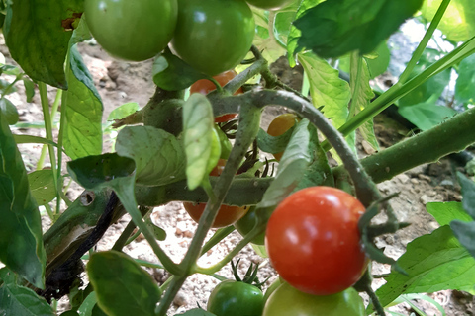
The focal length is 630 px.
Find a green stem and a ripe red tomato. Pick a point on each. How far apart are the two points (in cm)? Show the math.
Green stem: pixel (61, 134), depth ~ 27.0 cm
Ripe red tomato: pixel (317, 240), depth ~ 16.0 cm
Difference across the image ~ 10.0 cm
Depth difference = 27.0 - 16.0 = 11.0 cm
Total distance = sqrt(difference across the image**2 + depth difference**2) = sqrt(10.0**2 + 11.0**2) = 14.9 cm
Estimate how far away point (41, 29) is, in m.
0.21
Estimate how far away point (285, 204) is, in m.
0.16
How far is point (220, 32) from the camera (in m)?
0.19
